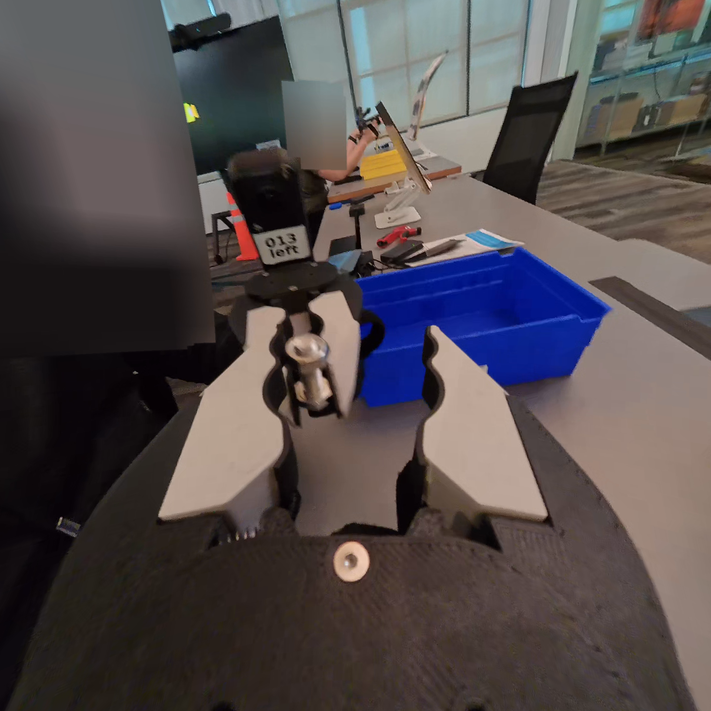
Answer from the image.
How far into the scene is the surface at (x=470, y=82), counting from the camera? 400.5 cm
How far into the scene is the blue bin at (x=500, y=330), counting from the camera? 32.0 cm
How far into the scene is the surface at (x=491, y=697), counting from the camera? 3.7 cm
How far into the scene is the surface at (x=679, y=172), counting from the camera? 275.3 cm
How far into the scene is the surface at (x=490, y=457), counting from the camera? 7.2 cm
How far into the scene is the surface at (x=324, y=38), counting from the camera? 370.3 cm
